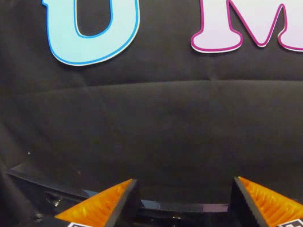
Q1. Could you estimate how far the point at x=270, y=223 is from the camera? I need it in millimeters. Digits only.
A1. 70

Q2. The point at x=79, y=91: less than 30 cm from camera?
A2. nope

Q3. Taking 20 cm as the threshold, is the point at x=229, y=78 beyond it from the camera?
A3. yep

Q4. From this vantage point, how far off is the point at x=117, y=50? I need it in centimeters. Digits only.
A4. 43.5

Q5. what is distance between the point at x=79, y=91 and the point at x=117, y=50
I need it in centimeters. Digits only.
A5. 17.5

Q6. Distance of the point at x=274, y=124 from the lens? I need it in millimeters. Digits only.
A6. 400

